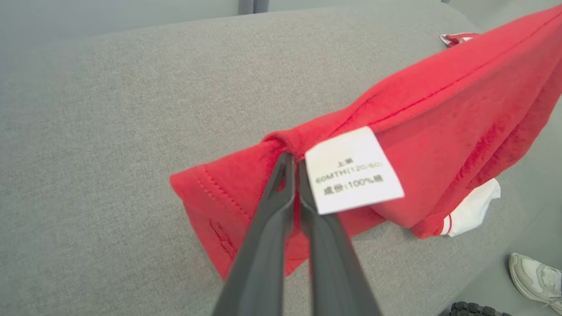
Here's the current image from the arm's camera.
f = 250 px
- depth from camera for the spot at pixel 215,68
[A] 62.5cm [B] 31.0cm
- B
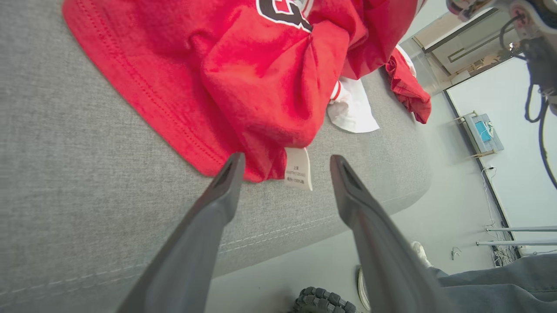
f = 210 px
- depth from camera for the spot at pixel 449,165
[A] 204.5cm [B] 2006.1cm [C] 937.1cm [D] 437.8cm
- A
